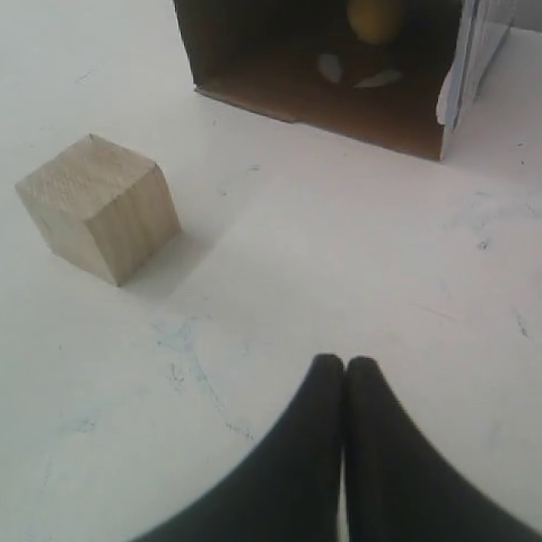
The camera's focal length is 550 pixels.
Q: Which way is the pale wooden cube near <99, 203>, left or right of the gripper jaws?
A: left
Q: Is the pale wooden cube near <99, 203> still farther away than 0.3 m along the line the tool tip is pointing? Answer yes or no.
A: no
